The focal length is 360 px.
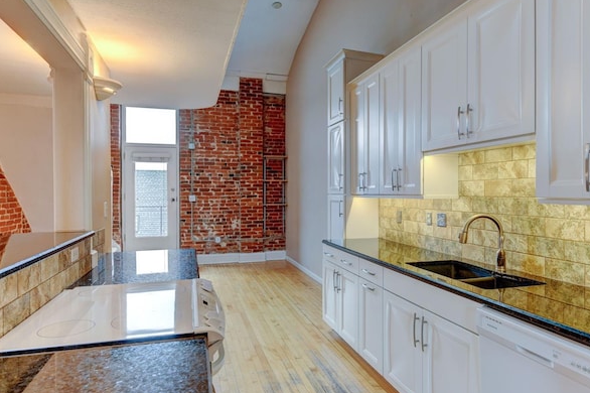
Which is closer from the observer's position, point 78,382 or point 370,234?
point 78,382

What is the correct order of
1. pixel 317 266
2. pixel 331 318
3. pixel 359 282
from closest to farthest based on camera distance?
1. pixel 359 282
2. pixel 331 318
3. pixel 317 266

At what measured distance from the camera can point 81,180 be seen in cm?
265

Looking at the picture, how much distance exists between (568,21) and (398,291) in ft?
5.36

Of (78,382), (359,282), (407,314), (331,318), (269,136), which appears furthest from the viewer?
(269,136)

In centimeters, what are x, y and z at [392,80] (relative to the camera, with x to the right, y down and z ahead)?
(77, -92, 283)

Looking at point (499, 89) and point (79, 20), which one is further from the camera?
point (79, 20)

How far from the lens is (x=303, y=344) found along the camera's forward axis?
3.35 m

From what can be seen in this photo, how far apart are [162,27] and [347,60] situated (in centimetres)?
174

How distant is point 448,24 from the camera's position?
7.23ft

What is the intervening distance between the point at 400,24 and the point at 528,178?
2.20 metres

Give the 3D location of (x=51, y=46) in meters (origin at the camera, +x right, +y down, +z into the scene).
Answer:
(-1.50, -0.92, 2.27)

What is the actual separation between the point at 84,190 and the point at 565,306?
2.95 m

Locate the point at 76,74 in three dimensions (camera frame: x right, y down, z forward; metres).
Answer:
(-1.57, -0.88, 2.64)

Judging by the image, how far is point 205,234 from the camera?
7.12 metres

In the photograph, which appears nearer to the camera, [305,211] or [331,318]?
[331,318]

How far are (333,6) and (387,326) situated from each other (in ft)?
14.9

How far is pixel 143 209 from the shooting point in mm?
6851

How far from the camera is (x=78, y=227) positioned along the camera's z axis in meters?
2.63

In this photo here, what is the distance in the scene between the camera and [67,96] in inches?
103

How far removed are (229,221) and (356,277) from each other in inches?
187

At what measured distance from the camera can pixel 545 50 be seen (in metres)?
1.57

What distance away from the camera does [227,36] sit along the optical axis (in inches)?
116
